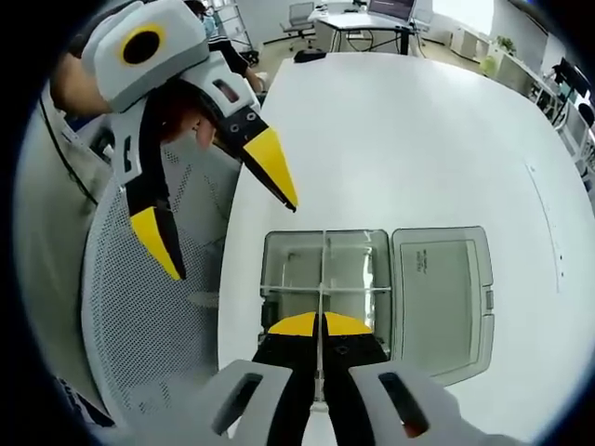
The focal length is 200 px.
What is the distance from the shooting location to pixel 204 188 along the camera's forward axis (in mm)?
257

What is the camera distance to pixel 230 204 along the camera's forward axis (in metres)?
0.290

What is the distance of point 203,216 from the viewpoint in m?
0.256

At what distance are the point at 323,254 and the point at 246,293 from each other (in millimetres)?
104

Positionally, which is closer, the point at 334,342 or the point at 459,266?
the point at 334,342

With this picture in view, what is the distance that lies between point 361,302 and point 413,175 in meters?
0.182

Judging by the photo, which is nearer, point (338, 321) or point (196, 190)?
point (338, 321)

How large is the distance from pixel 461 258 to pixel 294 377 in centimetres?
20.3

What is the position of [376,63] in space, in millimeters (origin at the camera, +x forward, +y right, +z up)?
(392, 182, 463)

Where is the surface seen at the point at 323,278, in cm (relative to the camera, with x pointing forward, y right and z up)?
(20.7, 1.2, -5.6)

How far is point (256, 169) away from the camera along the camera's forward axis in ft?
0.353

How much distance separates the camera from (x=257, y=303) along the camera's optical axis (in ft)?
0.693

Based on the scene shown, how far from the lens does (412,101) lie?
304 mm

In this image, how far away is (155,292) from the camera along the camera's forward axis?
0.191 m

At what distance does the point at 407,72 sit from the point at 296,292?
586mm

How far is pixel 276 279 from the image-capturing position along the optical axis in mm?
202

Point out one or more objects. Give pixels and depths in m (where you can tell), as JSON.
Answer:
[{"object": "thin clear divider", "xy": [317, 279]}, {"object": "white bench", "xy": [418, 139], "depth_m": 0.263}, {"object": "mesh chair", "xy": [139, 316]}, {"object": "clear box", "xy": [279, 255]}]

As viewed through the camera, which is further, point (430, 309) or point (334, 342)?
point (430, 309)
